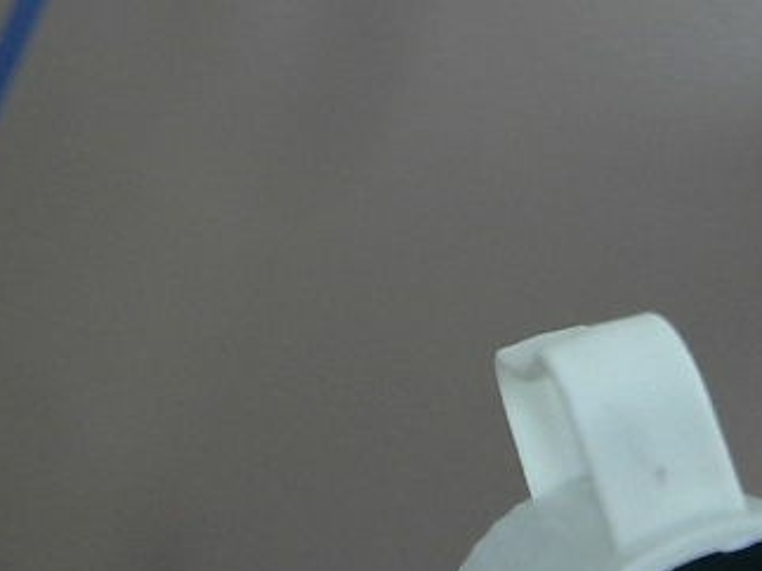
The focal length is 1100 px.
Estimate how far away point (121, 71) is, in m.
0.395
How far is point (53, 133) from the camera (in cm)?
39.0
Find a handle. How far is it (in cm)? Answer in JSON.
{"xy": [609, 407], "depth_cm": 15.7}
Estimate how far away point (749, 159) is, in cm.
42.6
